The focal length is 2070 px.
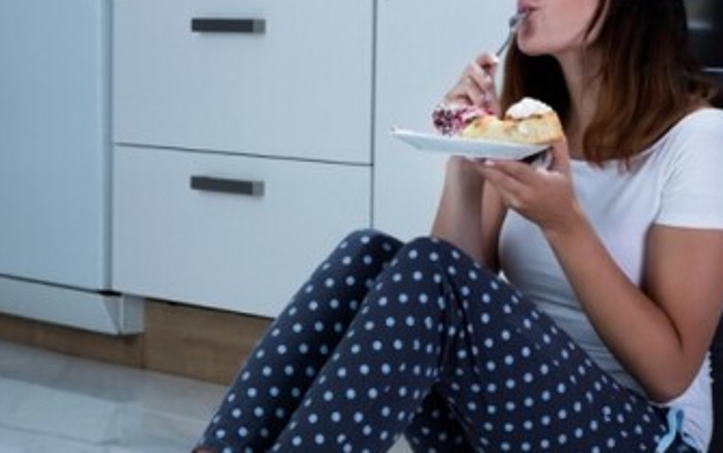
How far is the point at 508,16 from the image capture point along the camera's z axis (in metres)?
3.06

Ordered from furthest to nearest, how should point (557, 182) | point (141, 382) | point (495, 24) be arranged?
point (141, 382), point (495, 24), point (557, 182)

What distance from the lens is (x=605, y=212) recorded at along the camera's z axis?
2341mm

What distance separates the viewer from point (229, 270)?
363 cm

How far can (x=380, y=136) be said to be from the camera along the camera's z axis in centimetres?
332

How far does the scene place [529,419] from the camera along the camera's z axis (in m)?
2.15

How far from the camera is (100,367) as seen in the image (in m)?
3.93

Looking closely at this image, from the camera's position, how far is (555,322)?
235 centimetres

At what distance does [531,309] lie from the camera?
2.17 meters

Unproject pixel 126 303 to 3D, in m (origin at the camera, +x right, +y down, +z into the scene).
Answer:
(-0.44, 0.14, 3.90)

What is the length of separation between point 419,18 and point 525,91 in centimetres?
77

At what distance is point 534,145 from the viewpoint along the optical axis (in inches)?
85.6

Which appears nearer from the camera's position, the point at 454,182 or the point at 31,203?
the point at 454,182

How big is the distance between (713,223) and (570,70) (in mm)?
291

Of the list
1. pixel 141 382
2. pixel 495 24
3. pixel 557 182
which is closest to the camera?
pixel 557 182

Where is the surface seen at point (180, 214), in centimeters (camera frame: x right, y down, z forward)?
(-33, -2, 373)

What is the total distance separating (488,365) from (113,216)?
1.86 metres

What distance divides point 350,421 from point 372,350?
0.07 meters

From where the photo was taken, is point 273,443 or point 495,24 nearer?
point 273,443

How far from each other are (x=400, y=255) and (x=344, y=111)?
1302 millimetres

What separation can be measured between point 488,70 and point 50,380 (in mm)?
1581

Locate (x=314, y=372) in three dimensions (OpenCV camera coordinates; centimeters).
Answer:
(-5, 15, 216)

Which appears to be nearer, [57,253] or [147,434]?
[147,434]
